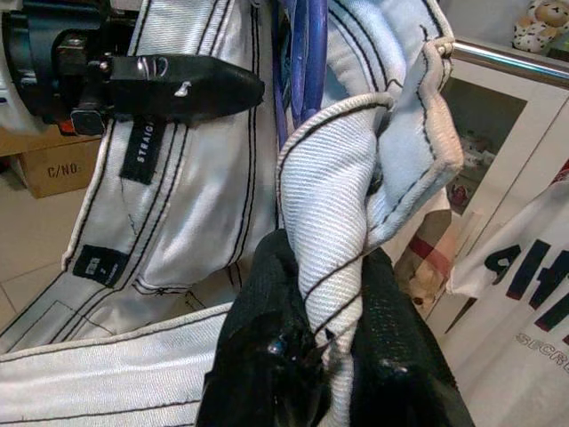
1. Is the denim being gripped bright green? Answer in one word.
No
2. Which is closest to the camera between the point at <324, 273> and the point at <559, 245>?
The point at <324, 273>
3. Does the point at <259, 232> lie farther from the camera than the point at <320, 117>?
Yes
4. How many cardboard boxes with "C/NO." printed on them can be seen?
Just one
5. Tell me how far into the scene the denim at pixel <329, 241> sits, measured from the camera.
About 62mm
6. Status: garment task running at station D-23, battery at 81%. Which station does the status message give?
Station D-23
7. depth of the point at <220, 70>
About 164mm
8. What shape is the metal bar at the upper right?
It is a long, straight, round rod.
